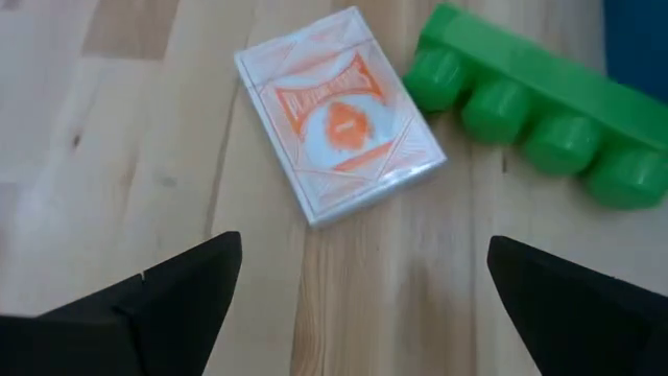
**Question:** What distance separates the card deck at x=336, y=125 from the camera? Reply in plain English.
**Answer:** I'd say 15.2 cm.

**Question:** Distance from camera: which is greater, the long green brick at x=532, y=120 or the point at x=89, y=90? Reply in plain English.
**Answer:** The more distant is the point at x=89, y=90.

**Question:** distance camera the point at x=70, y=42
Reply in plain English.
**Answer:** That's 18.9 cm.

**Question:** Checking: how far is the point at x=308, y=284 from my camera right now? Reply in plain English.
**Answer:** Around 15.2 cm.

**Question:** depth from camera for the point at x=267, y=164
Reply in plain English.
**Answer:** It's 16.8 cm away.

